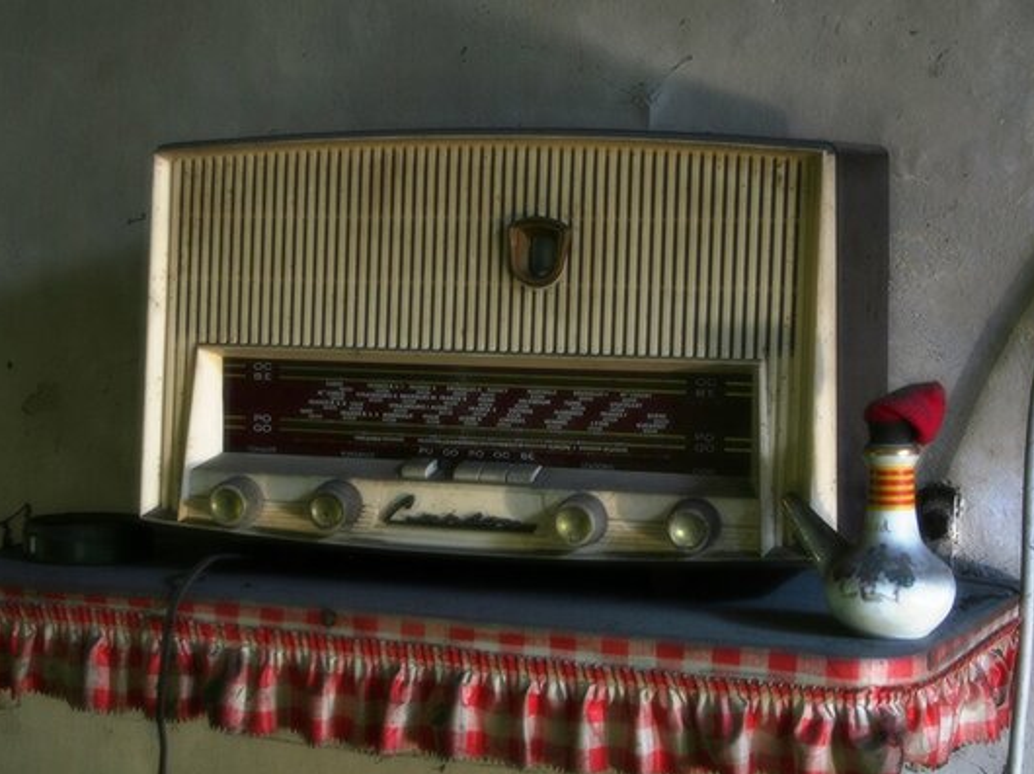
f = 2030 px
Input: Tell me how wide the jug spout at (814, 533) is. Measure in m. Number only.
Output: 0.02
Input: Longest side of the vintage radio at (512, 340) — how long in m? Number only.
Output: 0.48
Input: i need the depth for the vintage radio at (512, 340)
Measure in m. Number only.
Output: 1.33
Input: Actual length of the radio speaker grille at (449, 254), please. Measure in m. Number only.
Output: 0.44
